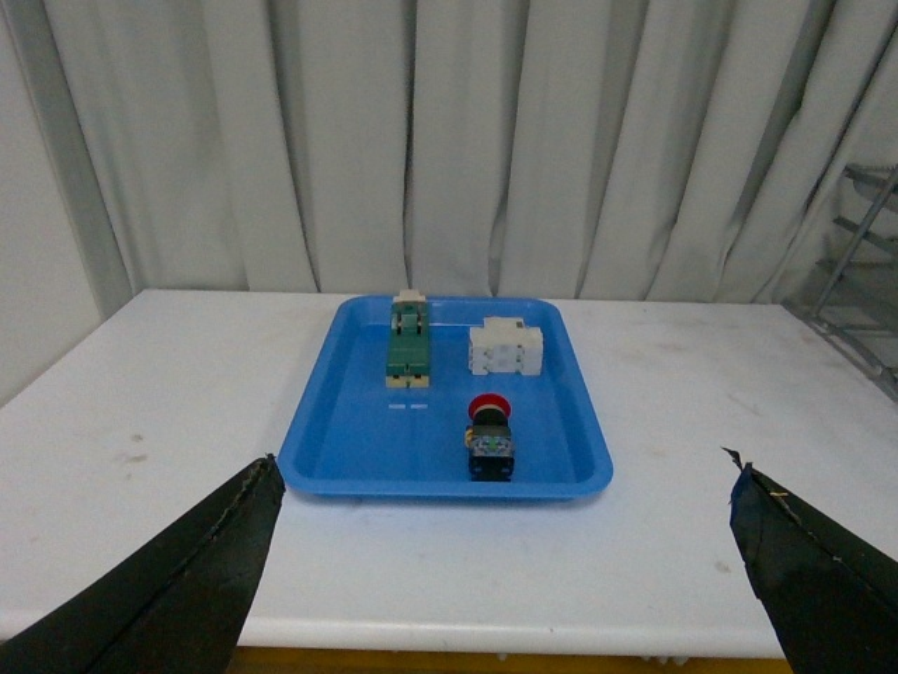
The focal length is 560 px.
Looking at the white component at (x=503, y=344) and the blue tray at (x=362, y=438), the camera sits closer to the blue tray.
